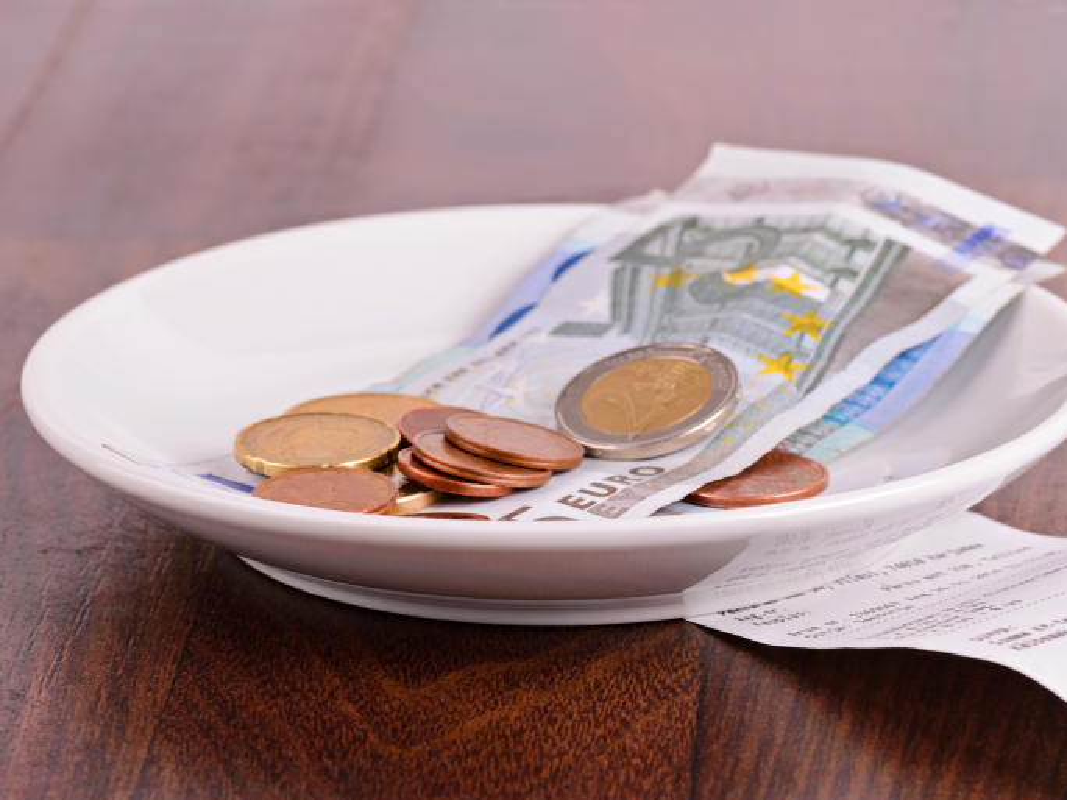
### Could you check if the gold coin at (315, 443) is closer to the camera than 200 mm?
No

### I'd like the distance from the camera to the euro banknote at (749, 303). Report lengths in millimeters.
~371 mm

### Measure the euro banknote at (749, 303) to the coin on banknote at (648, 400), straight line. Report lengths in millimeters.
~33 mm

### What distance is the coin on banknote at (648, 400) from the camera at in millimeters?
~345 mm

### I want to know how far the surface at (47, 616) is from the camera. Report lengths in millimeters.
~315 mm

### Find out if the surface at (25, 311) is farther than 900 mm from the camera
No

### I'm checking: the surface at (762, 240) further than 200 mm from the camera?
Yes

